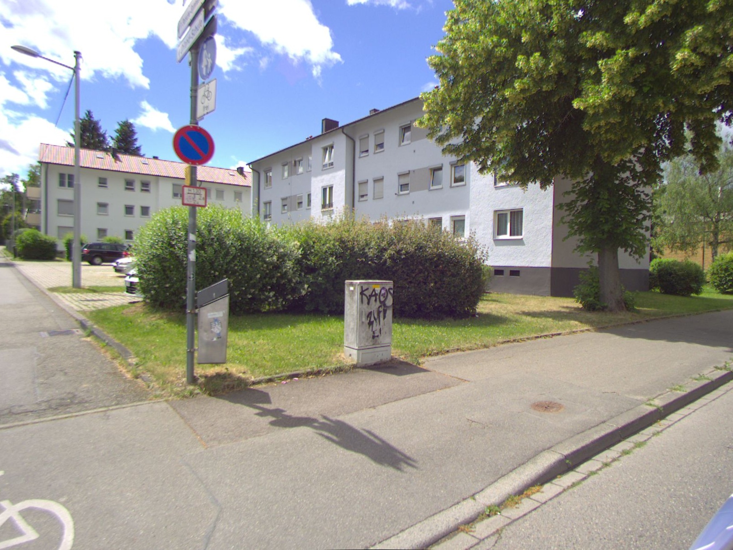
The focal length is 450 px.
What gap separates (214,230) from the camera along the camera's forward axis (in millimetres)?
8187

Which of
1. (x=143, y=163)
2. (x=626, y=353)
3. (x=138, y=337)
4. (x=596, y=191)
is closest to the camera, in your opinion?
(x=138, y=337)

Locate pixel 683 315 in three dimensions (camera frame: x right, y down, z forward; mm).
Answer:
(9509, 1172, 13368)

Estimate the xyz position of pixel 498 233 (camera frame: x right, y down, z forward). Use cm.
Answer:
(568, -174, 1938)

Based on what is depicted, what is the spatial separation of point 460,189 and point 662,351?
14.9 m

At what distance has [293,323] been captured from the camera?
834 centimetres

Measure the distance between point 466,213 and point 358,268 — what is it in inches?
502

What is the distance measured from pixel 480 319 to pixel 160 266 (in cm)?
664

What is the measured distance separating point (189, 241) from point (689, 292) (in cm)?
2253

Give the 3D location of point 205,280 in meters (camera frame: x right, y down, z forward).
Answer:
(-2.80, 0.09, 8.04)

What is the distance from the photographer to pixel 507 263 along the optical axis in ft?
62.0

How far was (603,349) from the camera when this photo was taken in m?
7.60

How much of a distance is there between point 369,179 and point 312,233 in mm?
17855

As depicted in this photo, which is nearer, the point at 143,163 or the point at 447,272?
the point at 447,272

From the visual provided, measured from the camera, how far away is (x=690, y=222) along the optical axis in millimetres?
39137

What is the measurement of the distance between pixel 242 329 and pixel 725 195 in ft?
157

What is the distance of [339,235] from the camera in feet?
33.1

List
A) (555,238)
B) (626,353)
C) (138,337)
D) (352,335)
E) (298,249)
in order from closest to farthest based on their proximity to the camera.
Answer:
(352,335), (138,337), (626,353), (298,249), (555,238)

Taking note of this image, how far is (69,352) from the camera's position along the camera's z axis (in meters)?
6.12

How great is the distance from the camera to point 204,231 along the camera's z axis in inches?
323

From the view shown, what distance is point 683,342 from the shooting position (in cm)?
876

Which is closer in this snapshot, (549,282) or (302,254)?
(302,254)

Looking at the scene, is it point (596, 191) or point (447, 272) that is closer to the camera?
point (447, 272)
